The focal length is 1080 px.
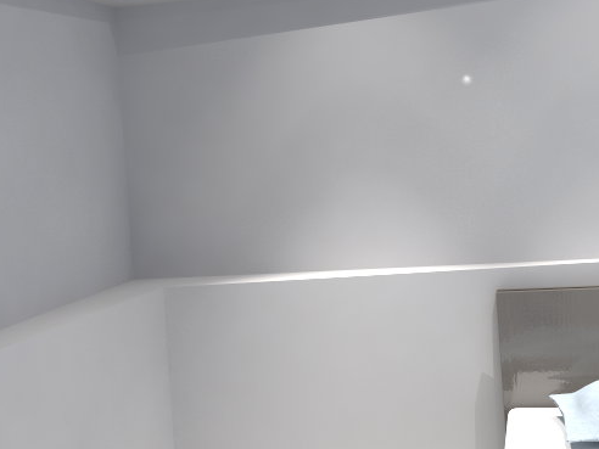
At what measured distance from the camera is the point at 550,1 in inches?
155

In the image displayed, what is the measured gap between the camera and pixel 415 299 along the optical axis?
3980 mm

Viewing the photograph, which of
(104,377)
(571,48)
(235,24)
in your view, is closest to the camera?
(104,377)

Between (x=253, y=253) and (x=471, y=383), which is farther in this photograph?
(x=253, y=253)

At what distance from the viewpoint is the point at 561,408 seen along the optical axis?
11.6 feet

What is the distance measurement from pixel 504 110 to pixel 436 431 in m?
1.21

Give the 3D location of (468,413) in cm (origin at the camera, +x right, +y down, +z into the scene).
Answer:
(62, 68, 399)

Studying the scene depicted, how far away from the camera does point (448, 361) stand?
3.99m

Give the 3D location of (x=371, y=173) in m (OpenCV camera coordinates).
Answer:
(0.28, -0.20, 4.15)

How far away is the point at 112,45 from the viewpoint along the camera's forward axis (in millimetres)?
4272

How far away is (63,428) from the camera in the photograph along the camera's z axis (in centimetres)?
331

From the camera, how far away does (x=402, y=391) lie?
13.2 ft

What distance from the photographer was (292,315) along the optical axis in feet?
13.2

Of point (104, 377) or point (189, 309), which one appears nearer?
point (104, 377)

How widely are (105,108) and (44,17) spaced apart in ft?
1.87

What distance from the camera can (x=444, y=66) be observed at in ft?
13.3

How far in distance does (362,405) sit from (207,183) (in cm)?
105

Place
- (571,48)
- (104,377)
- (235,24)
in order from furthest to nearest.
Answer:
1. (235,24)
2. (571,48)
3. (104,377)

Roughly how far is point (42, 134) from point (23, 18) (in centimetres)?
39

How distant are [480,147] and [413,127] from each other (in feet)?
0.87

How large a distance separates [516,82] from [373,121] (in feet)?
1.84

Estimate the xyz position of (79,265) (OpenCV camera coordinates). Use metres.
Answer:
(-0.78, 0.15, 3.90)

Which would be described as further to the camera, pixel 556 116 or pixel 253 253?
pixel 253 253
